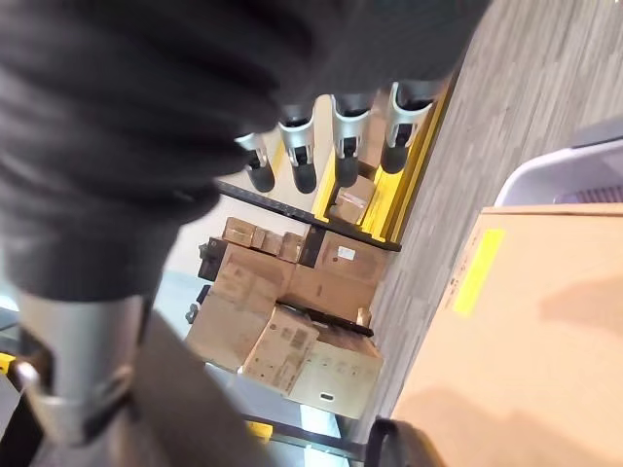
- For pixel (71, 373) and pixel (403, 412), whose distance to the camera is larger?
- Pixel (403, 412)
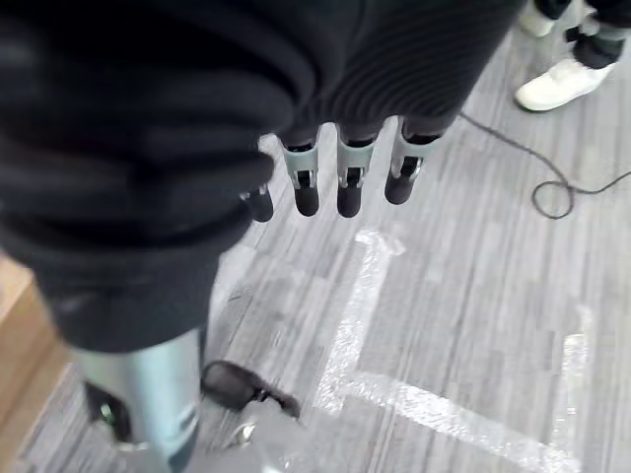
- For pixel (359, 376) and pixel (221, 424), whose distance to the camera is larger?
- Pixel (359, 376)
